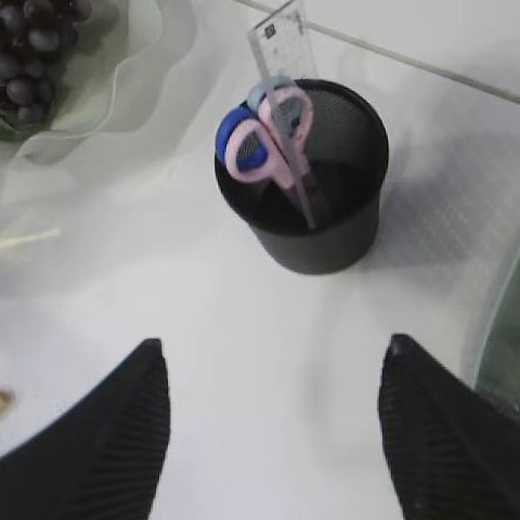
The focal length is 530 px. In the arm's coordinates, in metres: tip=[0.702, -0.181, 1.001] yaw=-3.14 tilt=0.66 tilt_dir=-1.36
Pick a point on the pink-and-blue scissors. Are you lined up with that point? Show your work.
Pink-and-blue scissors: at (254, 142)
Spot straight below the gripper: (318, 352)
Offset right in the picture ~ -0.023 m
Offset up in the picture ~ 0.098 m
Picture right, in the arm's axes = (cos(yaw), sin(yaw)) = (cos(-3.14), sin(-3.14)) = (-1.000, -0.002)
Picture up, in the arm's axes = (-sin(yaw), cos(yaw)) = (0.002, -1.000)
Move = offset right * picture right + offset up * picture up = -0.023 * (-1.000, -0.002) + 0.098 * (0.002, -1.000) = (0.023, -0.098) m
Target = tip + move = (0.702, -0.181) + (0.023, -0.098) = (0.725, -0.279) m
Length of the move = sqrt(0.023**2 + (-0.098)**2) = 0.101 m
Lined up (within 0.02 m)? 0.101 >= 0.02, so no
